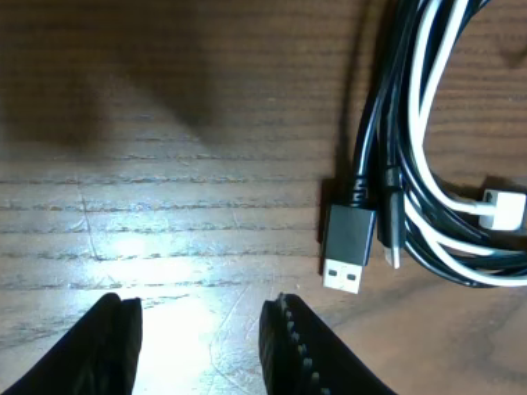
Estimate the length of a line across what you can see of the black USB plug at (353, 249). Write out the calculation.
True span ≈ 1.4 cm
Opposite edges: (324, 245), (369, 252)
Apparent span = √((369 - 324)² + (252 - 245)²) = 46 px
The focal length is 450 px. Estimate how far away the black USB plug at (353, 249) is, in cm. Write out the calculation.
Depth = focal length · true span / apparent span = 450 · 1.4 / 46 = 13.7 cm
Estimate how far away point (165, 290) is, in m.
0.14
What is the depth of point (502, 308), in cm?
17.8
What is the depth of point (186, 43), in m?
0.12
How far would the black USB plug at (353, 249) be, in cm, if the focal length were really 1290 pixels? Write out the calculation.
Depth = focal length · true span / apparent span = 1290 · 1.4 / 46 = 39.3 cm
